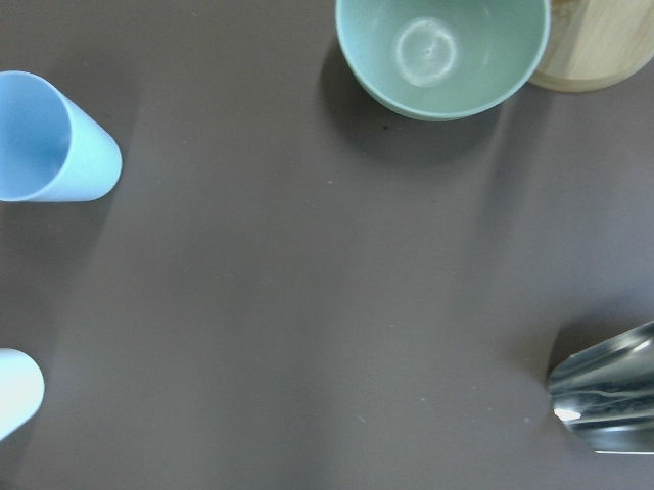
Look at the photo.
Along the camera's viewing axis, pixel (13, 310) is 357 mm out.
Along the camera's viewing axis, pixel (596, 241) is 348 mm out.
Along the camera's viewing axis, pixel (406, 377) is 348 mm out.
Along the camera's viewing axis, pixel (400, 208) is 353 mm out.
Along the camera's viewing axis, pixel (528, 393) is 345 mm out.
